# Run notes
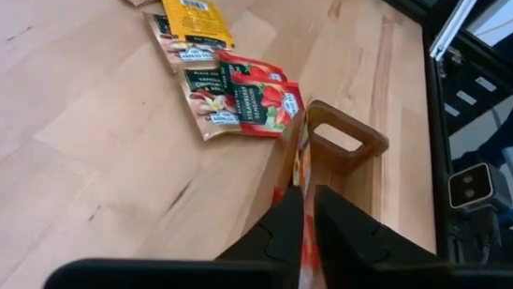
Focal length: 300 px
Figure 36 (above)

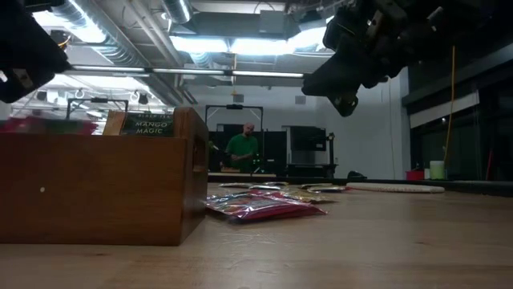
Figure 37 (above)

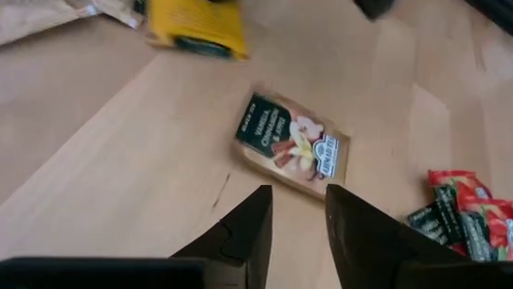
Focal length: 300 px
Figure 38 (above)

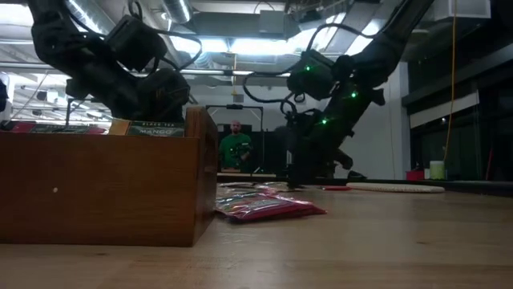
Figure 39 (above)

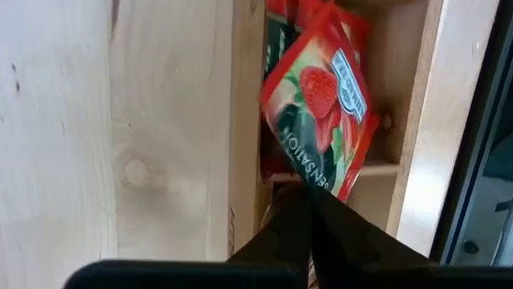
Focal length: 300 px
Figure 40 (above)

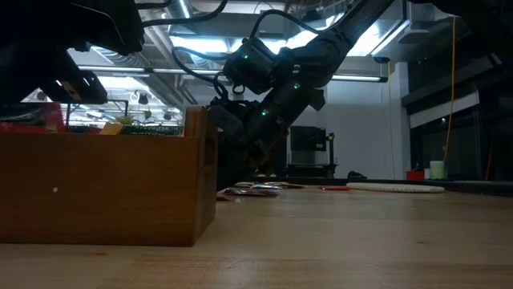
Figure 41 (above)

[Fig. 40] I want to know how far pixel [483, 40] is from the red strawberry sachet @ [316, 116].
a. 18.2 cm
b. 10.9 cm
a
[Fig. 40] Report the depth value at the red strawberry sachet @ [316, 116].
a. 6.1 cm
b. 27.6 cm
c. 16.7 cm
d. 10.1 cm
d
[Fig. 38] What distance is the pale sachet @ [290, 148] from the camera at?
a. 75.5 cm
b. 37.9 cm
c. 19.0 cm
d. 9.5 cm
c
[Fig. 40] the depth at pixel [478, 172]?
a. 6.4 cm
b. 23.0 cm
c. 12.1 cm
b
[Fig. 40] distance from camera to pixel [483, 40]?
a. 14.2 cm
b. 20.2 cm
b
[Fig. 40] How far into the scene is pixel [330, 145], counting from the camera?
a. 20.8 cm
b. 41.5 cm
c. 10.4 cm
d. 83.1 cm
c
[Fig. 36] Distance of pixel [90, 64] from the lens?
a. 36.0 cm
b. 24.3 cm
b
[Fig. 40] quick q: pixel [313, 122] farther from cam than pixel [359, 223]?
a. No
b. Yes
b
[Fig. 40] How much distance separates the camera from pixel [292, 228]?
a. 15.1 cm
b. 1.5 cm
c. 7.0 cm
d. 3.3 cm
c
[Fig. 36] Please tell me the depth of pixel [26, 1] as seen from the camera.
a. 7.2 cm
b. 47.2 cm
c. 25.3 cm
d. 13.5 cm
c
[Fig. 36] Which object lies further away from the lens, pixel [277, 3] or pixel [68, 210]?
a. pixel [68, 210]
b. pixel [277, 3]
b
